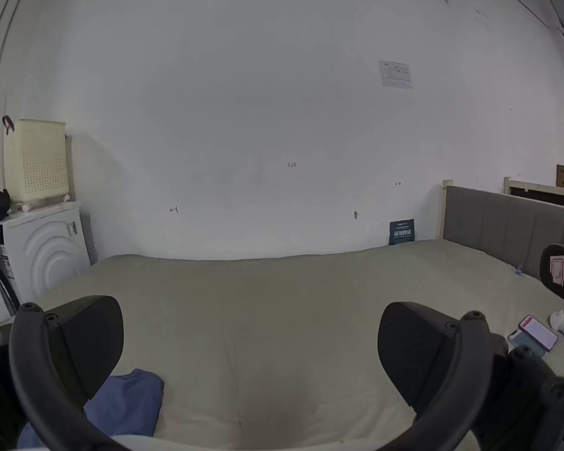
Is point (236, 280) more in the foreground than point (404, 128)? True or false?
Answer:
true
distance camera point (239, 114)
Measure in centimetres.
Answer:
roughly 104 cm
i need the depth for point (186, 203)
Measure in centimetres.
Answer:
roughly 113 cm
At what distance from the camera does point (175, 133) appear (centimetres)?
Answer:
roughly 103 cm
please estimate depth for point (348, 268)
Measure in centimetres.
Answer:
roughly 100 cm
